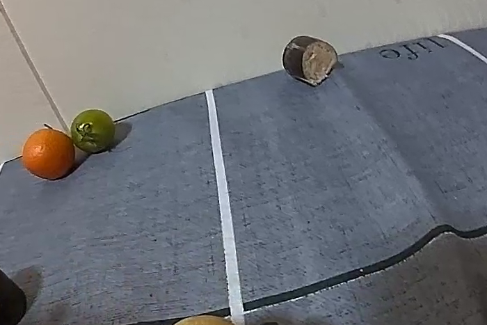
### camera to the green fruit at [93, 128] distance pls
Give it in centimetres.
about 29.1 centimetres

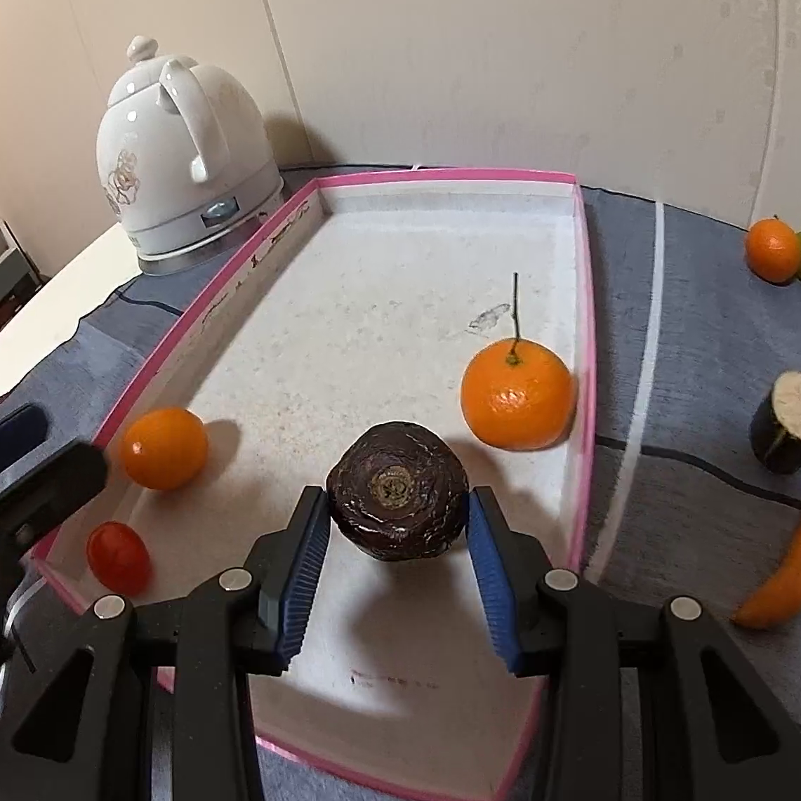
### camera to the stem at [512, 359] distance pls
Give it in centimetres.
about 13.6 centimetres

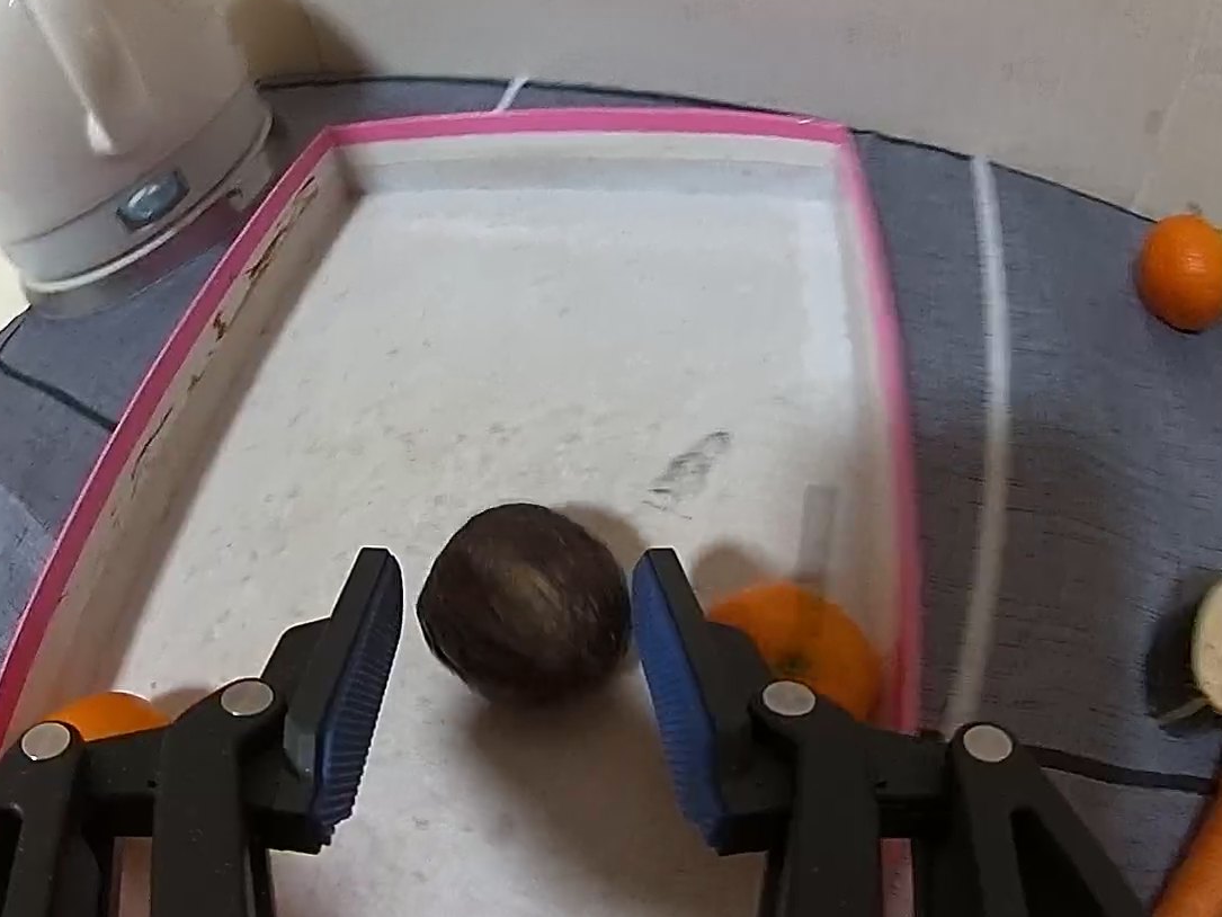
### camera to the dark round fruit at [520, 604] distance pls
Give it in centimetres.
about 12.4 centimetres

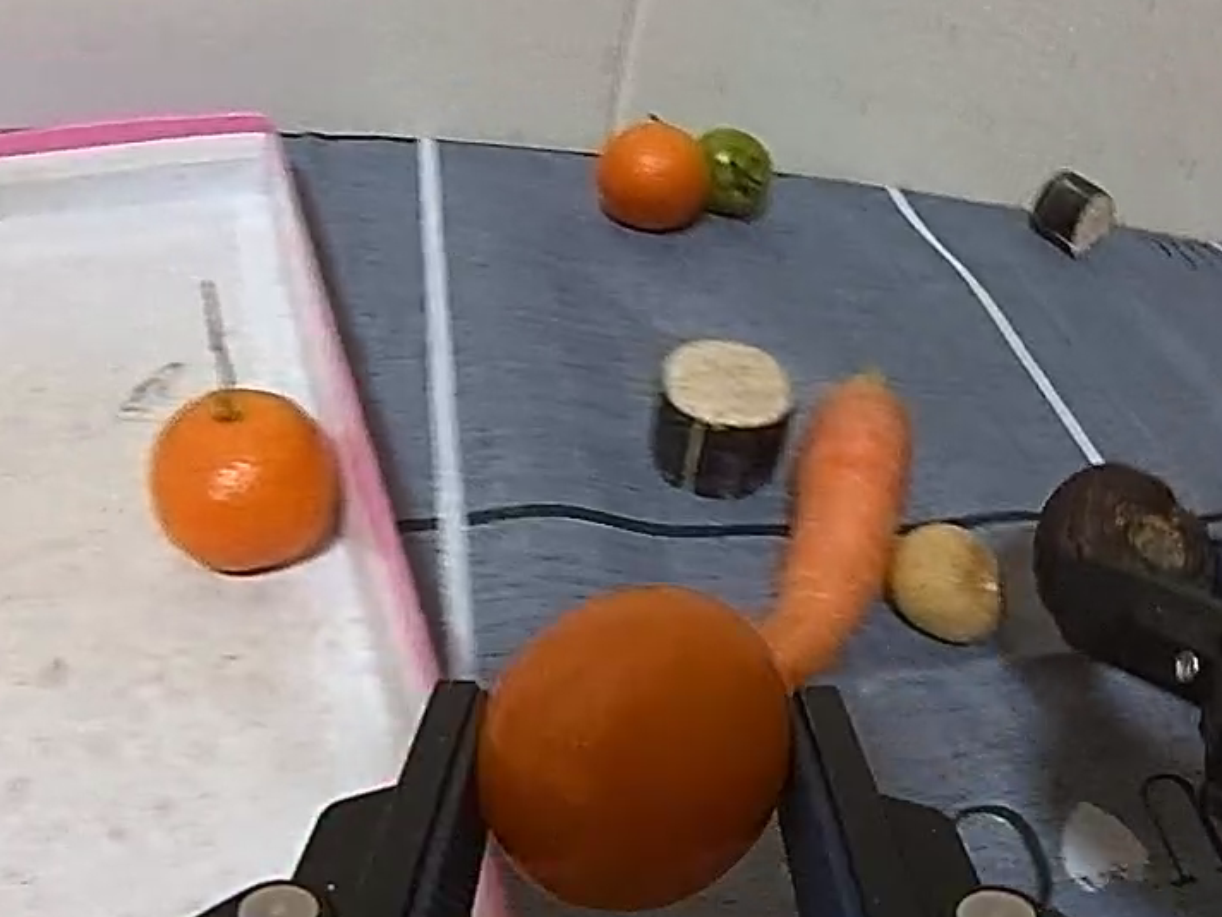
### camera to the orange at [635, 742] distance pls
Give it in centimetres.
about 9.9 centimetres

